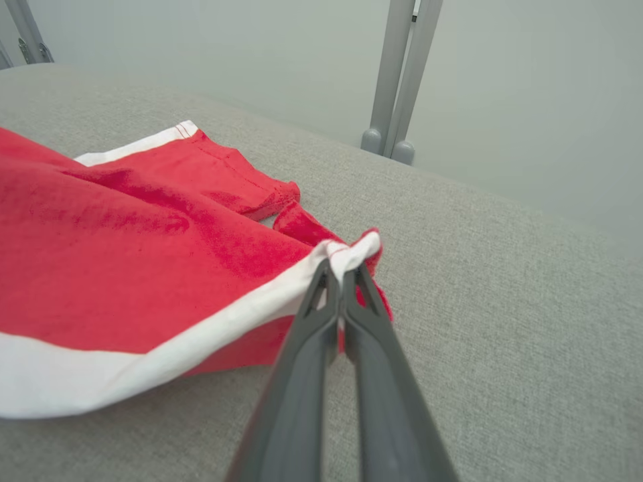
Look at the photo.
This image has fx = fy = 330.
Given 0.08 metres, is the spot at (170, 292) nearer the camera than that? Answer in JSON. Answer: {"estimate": false}
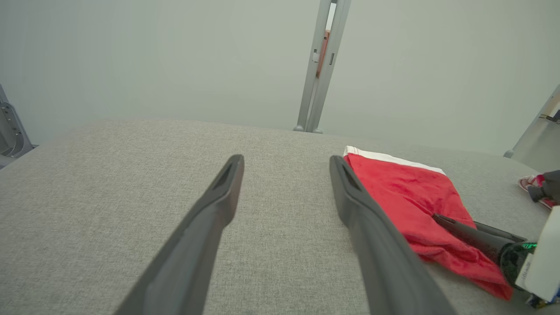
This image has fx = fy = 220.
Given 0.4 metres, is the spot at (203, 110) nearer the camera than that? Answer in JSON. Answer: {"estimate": false}
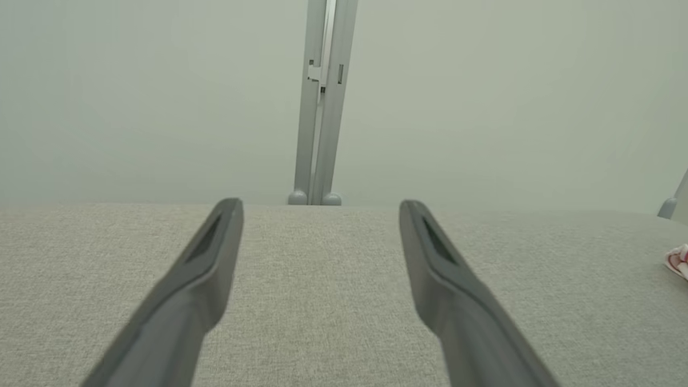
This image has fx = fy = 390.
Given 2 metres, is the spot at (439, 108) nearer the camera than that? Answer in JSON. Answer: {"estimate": true}
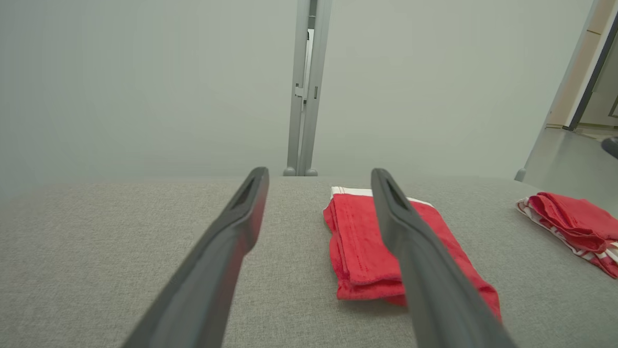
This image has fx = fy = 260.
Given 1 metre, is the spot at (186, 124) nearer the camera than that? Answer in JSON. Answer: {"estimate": true}
